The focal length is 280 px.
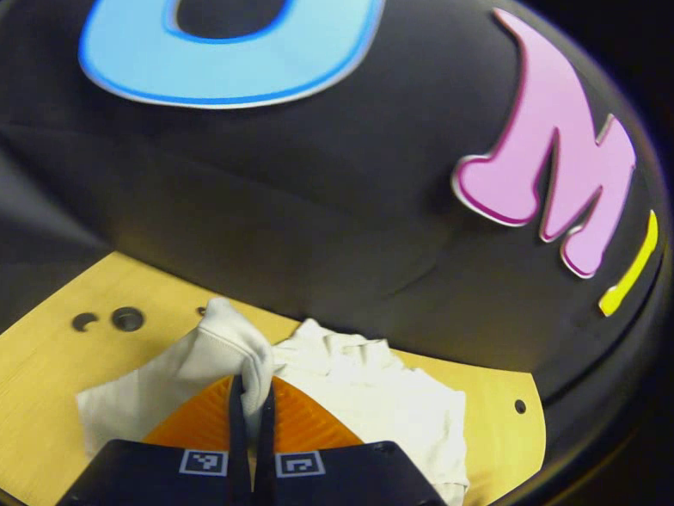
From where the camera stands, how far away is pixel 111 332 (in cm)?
28.1

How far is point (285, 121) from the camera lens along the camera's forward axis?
221mm

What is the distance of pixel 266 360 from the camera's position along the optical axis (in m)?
0.128

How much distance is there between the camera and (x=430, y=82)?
0.194 meters

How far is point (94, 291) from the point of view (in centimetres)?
32.3

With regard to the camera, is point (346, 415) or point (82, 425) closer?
point (82, 425)

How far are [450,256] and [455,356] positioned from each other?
32.6 cm

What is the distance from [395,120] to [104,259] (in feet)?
1.832

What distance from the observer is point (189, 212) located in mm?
309

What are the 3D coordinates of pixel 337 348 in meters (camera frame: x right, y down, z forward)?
(0.008, 0.180, 0.442)

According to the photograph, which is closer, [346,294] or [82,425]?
[82,425]

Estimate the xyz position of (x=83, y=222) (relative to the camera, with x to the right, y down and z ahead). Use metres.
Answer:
(-0.455, -0.070, 0.344)

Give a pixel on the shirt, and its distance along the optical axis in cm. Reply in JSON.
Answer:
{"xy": [386, 398], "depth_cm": 37.8}

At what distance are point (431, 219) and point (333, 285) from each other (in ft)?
0.561

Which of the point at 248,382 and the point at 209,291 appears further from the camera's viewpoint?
the point at 209,291

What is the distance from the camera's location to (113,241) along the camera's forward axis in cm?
38.1

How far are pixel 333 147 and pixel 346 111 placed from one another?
41mm

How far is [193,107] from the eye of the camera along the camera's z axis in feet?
0.667
